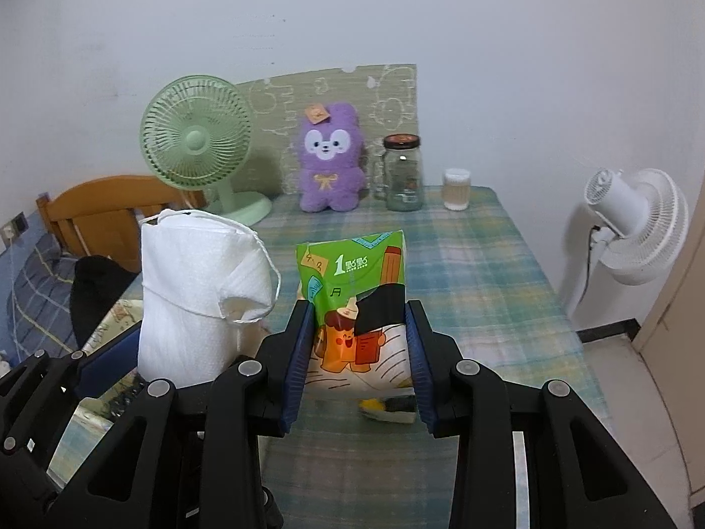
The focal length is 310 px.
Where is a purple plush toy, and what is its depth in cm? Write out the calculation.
Position in the image: (331, 178)
Opposite edges: (300, 158), (359, 156)
Apparent size = sqrt((359 - 300)^2 + (158 - 156)^2) = 59 px
Real size ≈ 12.1 cm
Distance = focal length * real size / apparent size = 310 * 12.1 / 59 = 63.6 cm
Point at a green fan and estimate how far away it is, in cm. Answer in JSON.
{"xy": [195, 132], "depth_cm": 44.7}
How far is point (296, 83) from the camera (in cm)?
60.0
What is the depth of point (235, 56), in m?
0.567
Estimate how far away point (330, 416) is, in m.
0.262
